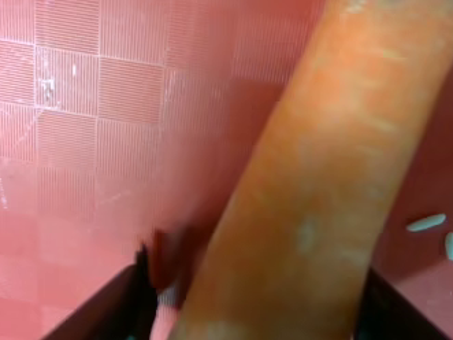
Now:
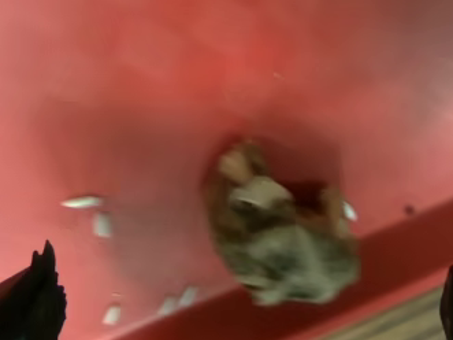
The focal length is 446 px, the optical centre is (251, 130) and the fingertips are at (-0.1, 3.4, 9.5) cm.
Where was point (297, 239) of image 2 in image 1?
out of view
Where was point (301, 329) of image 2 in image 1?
out of view
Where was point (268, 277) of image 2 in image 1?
out of view
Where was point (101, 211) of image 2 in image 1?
out of view
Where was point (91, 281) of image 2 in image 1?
[445, 314]
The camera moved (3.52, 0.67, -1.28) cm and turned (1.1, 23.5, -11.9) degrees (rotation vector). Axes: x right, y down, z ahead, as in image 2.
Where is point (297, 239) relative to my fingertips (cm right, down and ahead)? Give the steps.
Match in image 1: out of view, so can't triangulate
Depth: about 10.3 cm
Right of the camera = (x - centre x) * depth / focal length = (297 - 251) * 10.3 / 446 = 1.1 cm
Down from the camera = (y - centre y) * depth / focal length = (239 - 130) * 10.3 / 446 = 2.5 cm
From the fingertips = (right, down, depth) - fingertips = (1.1, 2.5, 10.3) - (-0.1, 3.4, 9.5) = (1.2, -0.9, 0.8) cm
Would the fingertips close on that exact spot? maybe
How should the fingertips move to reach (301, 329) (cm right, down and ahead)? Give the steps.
Match in image 1: out of view, so can't triangulate
Depth: about 12.2 cm
Right of the camera = (x - centre x) * depth / focal length = (301 - 251) * 12.2 / 446 = 1.4 cm
Down from the camera = (y - centre y) * depth / focal length = (329 - 130) * 12.2 / 446 = 5.4 cm
From the fingertips = (right, down, depth) - fingertips = (1.4, 5.4, 12.2) - (-0.1, 3.4, 9.5) = (1.5, 2.0, 2.7) cm
Would the fingertips close on that exact spot? no
